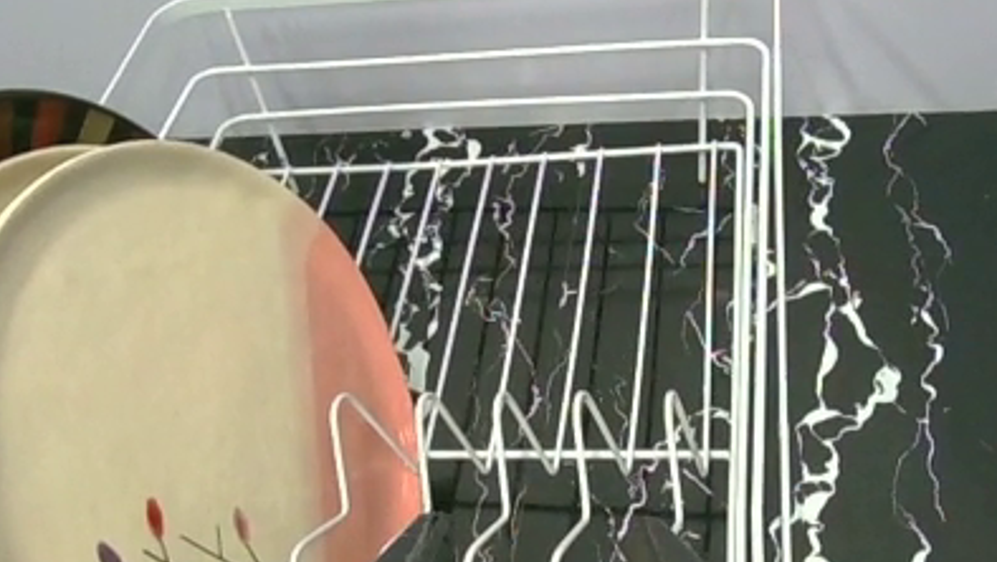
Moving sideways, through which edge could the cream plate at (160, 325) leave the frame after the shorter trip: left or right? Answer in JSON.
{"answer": "left"}
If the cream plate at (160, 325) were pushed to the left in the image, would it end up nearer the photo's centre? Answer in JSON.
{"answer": "no"}
